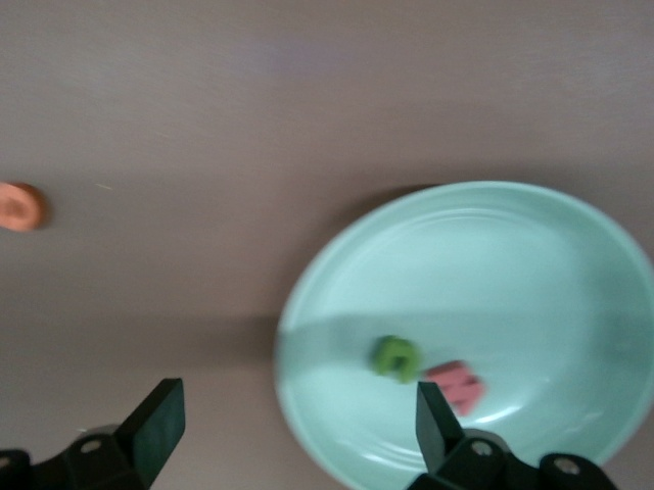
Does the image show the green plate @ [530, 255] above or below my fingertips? Above.
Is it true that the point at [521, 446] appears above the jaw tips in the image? No.
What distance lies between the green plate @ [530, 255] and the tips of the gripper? 13 cm.
